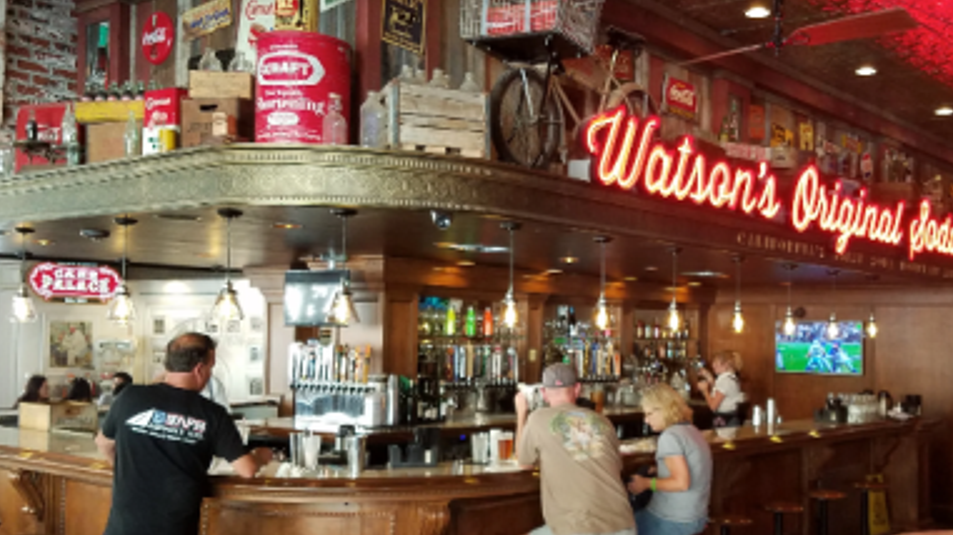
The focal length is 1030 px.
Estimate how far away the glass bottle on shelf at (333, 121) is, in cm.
582.4
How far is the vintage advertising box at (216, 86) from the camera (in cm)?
614.3
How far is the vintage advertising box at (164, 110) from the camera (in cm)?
621.5
